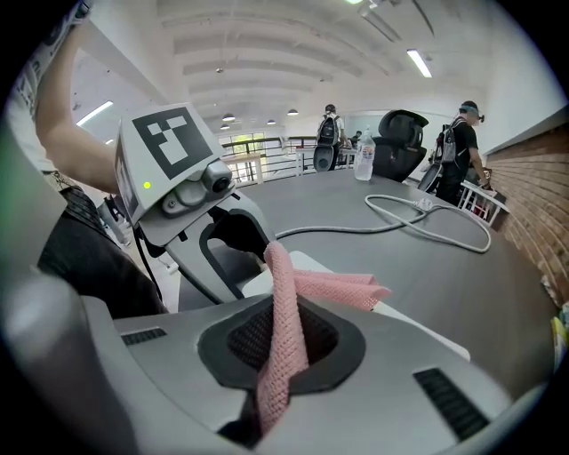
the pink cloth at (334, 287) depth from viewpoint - 11.4 centimeters.
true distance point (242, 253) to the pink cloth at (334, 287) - 14.8 centimeters.
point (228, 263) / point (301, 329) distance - 15.2 centimeters.
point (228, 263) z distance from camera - 18.9 centimeters.
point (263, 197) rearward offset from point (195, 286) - 29.1 centimeters.
